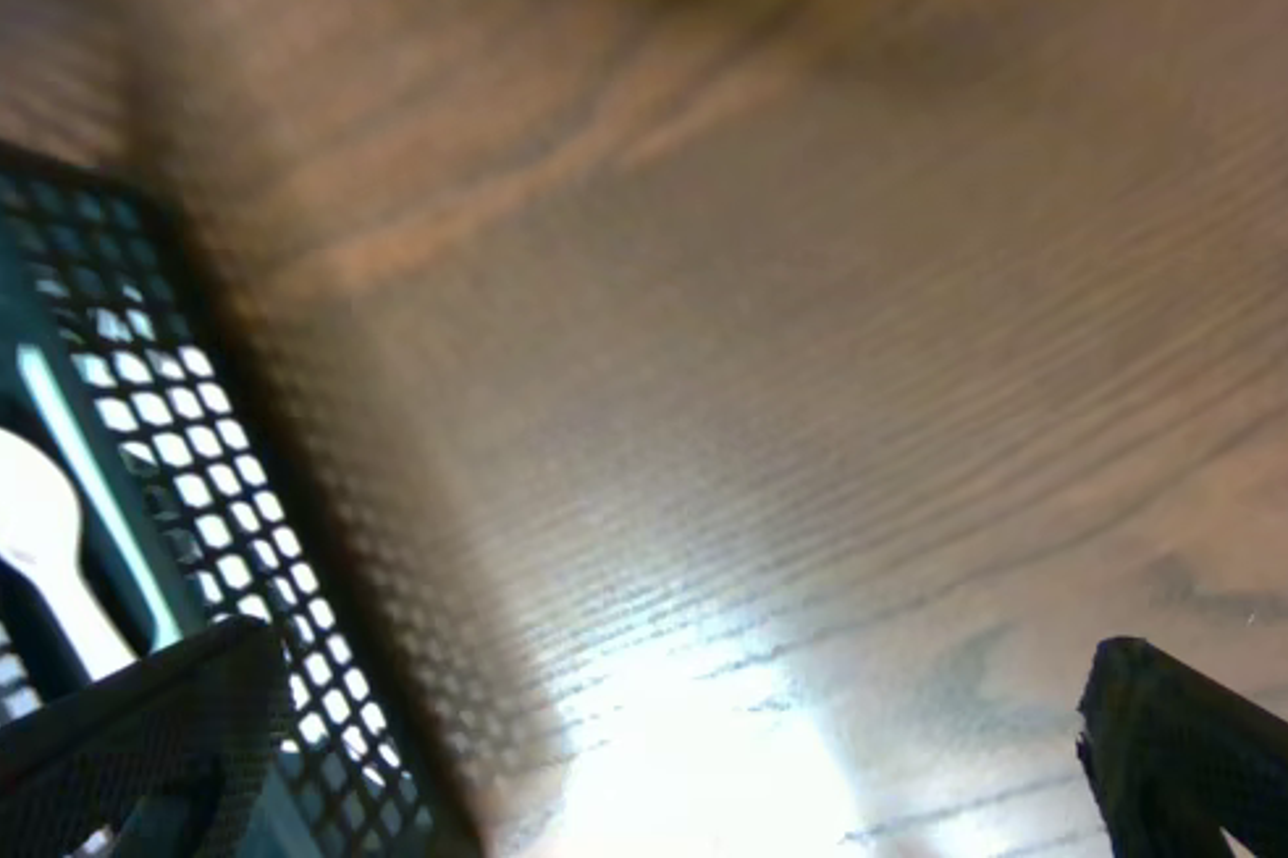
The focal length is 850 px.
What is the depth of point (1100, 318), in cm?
25.7
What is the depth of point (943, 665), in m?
0.272
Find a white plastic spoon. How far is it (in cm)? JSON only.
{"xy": [14, 489], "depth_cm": 27.6}
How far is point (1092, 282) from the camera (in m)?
0.255
